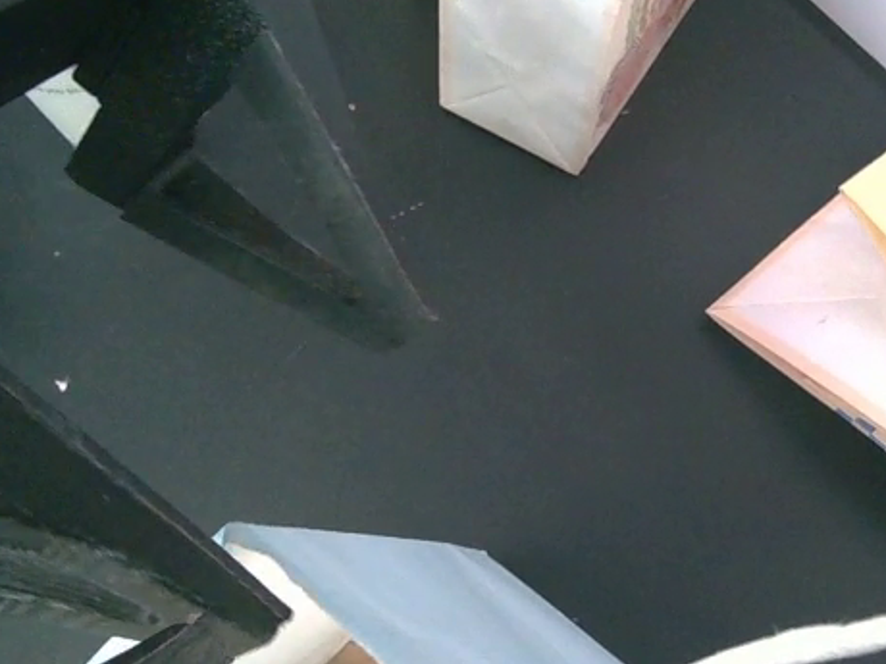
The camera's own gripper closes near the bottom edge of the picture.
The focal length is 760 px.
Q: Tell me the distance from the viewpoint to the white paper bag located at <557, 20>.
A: About 41.2cm.
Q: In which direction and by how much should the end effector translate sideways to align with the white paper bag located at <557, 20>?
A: Left by 1.0cm.
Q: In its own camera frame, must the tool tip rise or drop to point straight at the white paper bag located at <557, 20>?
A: Up.
